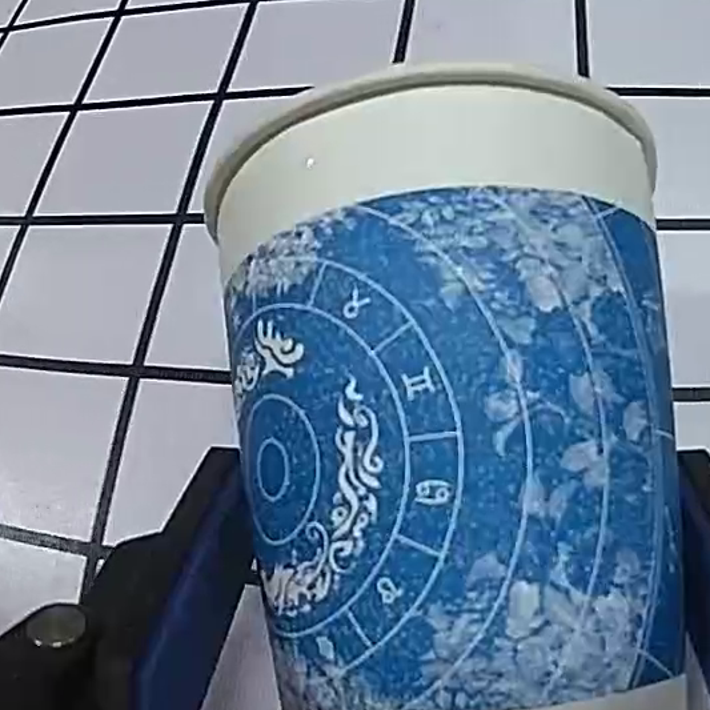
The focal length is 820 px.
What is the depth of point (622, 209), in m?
0.10
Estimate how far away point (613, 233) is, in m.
0.10
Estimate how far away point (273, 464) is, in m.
0.09
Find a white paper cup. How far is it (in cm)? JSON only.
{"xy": [446, 444], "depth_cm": 8.5}
